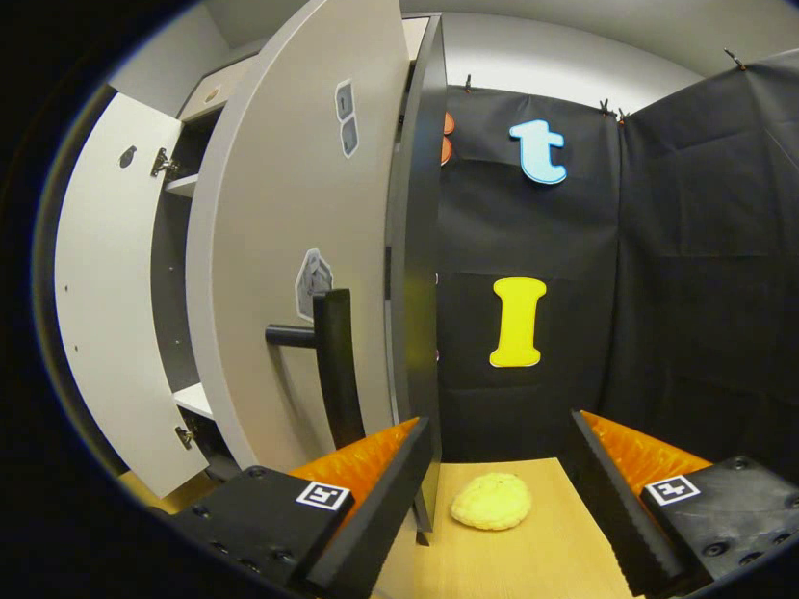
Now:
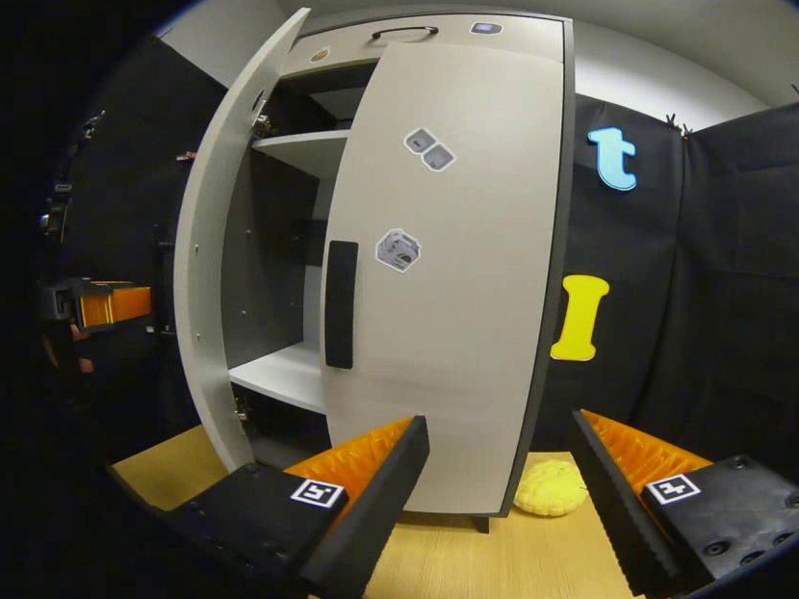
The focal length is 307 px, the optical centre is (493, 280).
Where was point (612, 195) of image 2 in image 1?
[540, 190]
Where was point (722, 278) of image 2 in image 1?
[669, 266]
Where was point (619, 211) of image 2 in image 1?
[550, 206]
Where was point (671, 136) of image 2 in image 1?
[605, 122]
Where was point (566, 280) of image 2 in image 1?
[497, 283]
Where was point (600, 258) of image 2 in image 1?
[534, 257]
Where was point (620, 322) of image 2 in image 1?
[564, 322]
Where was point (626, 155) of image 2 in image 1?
[553, 147]
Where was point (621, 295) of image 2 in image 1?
[562, 294]
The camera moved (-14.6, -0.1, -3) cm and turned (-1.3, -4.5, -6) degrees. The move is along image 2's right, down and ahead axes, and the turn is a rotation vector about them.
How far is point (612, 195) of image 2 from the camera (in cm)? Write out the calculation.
Same point in image 1: (540, 190)
Lens distortion: too large to triangulate
Depth by eye ≈ 96.5 cm
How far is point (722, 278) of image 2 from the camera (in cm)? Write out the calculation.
Same point in image 1: (669, 266)
Lens distortion: too large to triangulate
Depth by eye ≈ 77.6 cm
